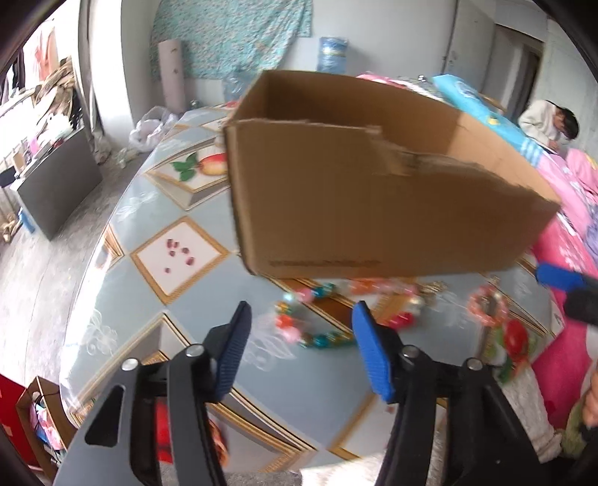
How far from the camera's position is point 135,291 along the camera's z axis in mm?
145

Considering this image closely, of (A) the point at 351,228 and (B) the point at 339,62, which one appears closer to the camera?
(A) the point at 351,228

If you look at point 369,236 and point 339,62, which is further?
point 339,62

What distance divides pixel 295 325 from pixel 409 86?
3.082 feet

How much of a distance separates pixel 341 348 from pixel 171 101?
2080 mm

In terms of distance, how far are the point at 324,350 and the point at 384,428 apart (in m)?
0.068

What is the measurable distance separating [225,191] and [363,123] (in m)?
0.211

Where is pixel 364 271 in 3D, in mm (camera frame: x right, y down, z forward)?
(49, 15, 165)

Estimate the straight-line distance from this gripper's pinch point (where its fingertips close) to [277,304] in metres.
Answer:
0.028

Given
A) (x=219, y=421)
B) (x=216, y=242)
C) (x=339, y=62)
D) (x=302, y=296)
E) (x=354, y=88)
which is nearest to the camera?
(x=219, y=421)

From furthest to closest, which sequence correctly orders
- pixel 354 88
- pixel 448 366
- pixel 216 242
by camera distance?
pixel 354 88 > pixel 216 242 > pixel 448 366

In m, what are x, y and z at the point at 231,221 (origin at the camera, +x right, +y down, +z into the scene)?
(-0.061, -0.028, 0.200)

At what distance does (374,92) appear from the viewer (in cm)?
24.3

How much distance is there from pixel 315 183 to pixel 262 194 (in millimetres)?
25

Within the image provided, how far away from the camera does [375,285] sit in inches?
6.61

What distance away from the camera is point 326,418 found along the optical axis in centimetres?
10.9

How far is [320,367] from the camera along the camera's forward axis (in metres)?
0.130

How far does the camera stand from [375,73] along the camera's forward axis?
1.649 metres

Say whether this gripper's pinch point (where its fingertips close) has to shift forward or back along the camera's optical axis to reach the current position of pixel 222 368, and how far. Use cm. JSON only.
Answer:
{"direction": "back", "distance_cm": 6.0}

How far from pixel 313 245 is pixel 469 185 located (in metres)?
0.104

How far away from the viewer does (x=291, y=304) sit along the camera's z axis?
15.5 cm

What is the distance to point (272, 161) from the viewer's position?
9.0cm

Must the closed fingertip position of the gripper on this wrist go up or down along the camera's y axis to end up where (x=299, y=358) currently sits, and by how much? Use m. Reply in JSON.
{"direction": "down", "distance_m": 0.032}

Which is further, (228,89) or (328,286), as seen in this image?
(228,89)

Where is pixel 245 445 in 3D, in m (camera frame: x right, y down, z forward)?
(-0.031, 0.110, 0.094)

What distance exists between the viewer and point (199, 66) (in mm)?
1344

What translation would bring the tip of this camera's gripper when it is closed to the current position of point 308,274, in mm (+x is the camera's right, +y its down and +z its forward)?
(7, -19, 31)
